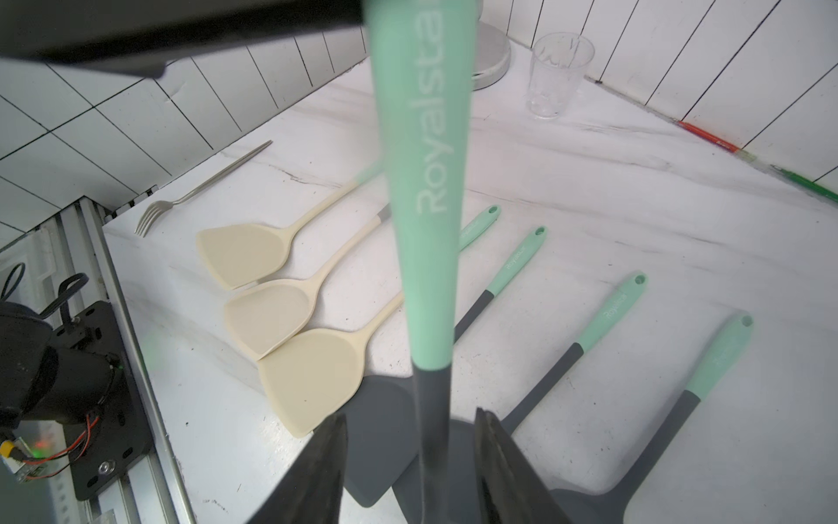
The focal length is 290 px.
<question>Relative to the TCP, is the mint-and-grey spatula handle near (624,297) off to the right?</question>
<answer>Yes</answer>
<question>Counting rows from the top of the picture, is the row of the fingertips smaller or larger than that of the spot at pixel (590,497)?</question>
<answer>Smaller</answer>
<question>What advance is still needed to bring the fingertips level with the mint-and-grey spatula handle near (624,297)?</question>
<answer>196 millimetres</answer>
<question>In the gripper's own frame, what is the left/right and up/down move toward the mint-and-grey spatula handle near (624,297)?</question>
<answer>Right by 224 millimetres, then down by 79 millimetres</answer>
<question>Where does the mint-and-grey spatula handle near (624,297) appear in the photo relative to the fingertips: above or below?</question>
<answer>Above</answer>
